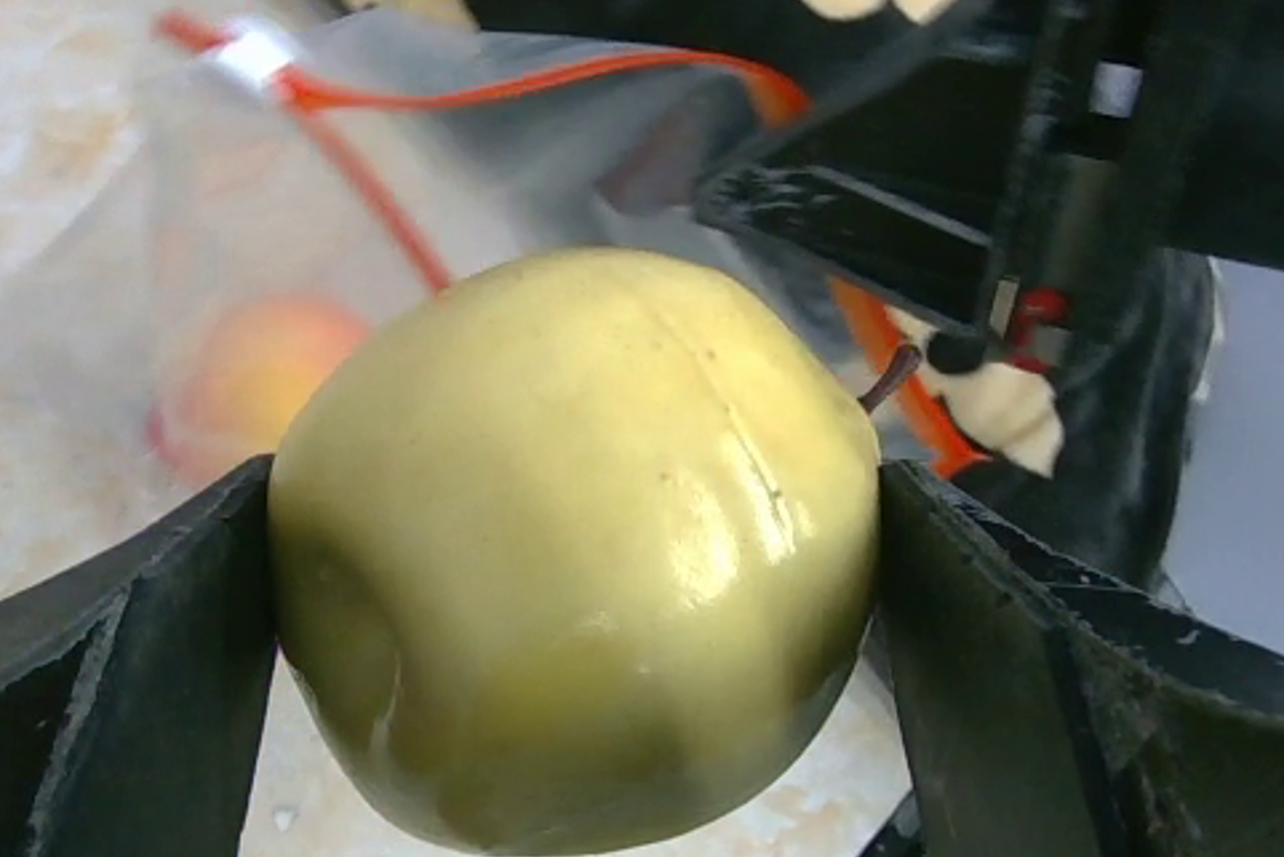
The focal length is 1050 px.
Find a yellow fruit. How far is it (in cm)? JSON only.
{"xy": [575, 505], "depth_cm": 10.8}
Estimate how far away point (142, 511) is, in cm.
38.6
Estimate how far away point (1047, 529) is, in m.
0.51
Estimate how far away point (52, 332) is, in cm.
39.9
